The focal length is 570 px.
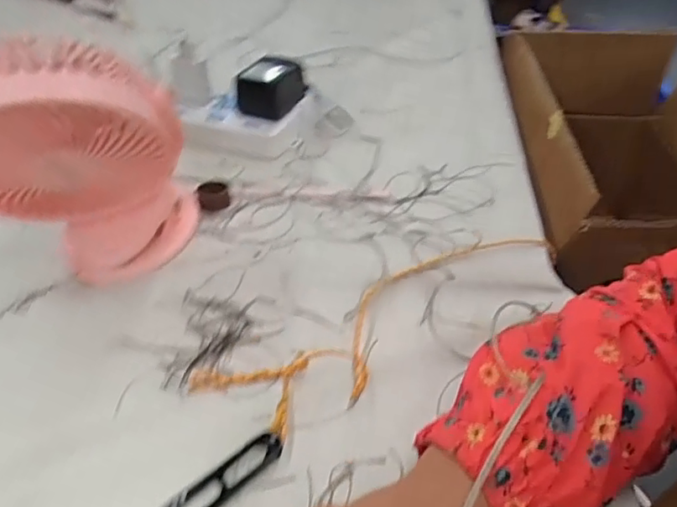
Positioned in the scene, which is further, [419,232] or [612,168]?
[612,168]

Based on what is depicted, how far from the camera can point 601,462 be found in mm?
280

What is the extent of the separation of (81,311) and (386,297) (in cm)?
22.7

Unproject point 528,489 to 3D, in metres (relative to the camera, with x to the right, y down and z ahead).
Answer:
(0.093, 0.115, 0.277)

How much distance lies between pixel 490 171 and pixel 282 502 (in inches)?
14.19

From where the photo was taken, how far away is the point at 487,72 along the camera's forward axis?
72.3cm

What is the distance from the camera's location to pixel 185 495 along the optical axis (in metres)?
0.34

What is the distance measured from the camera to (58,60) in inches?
12.95

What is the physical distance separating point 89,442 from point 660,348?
346mm

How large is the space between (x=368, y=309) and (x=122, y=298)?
0.19 m

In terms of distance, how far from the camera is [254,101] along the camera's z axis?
0.58 meters

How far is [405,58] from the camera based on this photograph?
2.396 feet

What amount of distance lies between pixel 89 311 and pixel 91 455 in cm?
11.5

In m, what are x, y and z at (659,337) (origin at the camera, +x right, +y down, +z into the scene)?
(0.183, 0.048, 0.316)

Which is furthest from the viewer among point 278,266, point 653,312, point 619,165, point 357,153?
point 619,165

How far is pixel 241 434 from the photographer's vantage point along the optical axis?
36.3cm

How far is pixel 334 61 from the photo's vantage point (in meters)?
0.74

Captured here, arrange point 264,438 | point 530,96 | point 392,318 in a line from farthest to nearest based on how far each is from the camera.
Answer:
point 530,96 → point 392,318 → point 264,438

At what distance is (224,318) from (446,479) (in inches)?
8.49

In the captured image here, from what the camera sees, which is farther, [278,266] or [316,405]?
[278,266]

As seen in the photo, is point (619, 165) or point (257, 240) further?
point (619, 165)

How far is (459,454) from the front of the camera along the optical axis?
0.945 feet

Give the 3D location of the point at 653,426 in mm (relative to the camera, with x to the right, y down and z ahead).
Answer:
(167, 92, 297)
